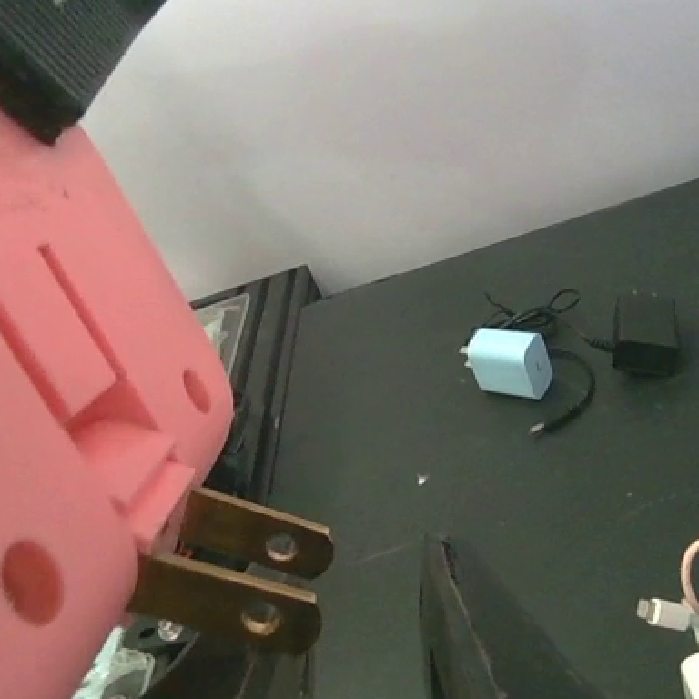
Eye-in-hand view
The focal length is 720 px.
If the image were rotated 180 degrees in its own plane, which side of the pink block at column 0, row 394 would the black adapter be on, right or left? Left
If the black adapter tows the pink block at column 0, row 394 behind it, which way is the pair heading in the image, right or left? Right
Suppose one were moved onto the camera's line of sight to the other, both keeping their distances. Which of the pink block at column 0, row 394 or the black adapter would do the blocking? The pink block
